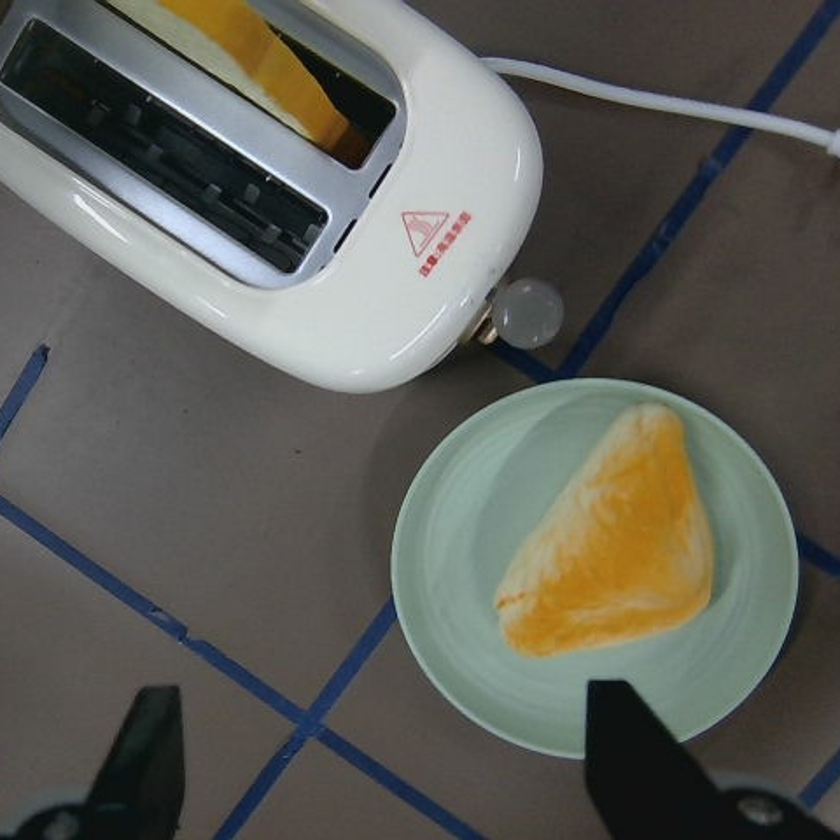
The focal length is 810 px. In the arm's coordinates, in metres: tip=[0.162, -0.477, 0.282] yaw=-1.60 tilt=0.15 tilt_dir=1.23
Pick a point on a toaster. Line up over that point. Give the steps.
Toaster: at (345, 266)
Going straight down, the gripper lands at: (419, 508)
Gap right in the picture ≈ -0.020 m
Gap up in the picture ≈ 0.105 m
Picture right, in the arm's axes = (cos(yaw), sin(yaw)) = (cos(-1.60), sin(-1.60)) = (-0.029, -1.000)
Picture up, in the arm's axes = (-sin(yaw), cos(yaw)) = (1.000, -0.029)
Move = gap right × picture right + gap up × picture up = -0.020 × (-0.029, -1.000) + 0.105 × (1.000, -0.029) = (0.106, 0.017) m
Target = tip + move = (0.162, -0.477) + (0.106, 0.017) = (0.268, -0.460) m
Distance to move = √(0.106² + 0.017²) = 0.107 m
Lined up already (within 0.02 m)? 0.107 ≥ 0.02, so no
